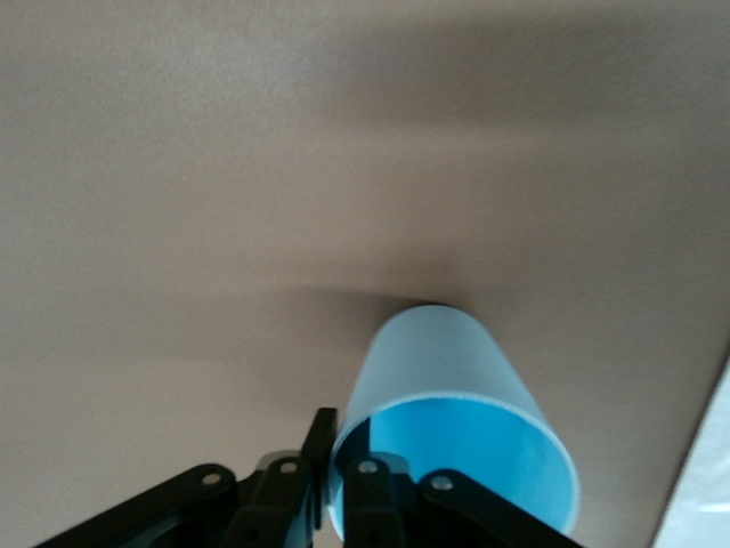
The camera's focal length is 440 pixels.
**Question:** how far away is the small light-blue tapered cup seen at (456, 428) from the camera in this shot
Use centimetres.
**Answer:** I'd say 20.0 cm.

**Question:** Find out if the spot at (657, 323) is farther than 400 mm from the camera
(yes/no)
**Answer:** No.

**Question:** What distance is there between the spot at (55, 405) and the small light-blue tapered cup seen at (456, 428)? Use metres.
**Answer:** 0.221 m or so.

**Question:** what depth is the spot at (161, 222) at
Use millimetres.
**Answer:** 193 mm from the camera.

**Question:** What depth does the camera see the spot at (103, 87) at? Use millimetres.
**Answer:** Around 172 mm.

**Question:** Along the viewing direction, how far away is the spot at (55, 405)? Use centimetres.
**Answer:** 24.7 cm.

